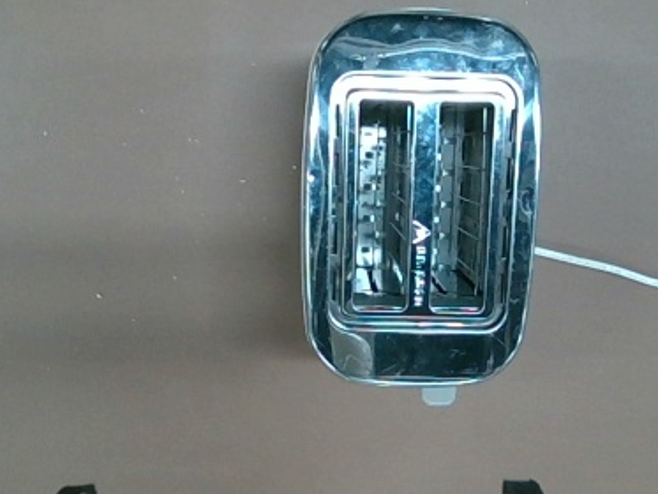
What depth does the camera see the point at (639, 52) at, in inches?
Approx. 23.9 inches

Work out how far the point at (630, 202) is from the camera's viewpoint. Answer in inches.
Approx. 24.7 inches

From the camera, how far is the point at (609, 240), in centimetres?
Approx. 63.2 centimetres

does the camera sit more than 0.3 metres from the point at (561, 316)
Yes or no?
Yes

